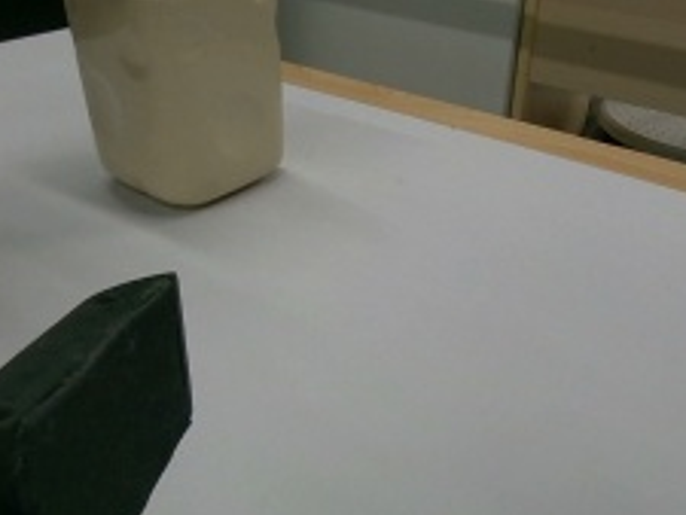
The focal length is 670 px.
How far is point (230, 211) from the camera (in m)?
0.343
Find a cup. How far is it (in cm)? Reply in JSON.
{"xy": [169, 19], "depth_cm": 28.5}
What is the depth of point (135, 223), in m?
0.329
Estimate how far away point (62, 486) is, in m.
0.066
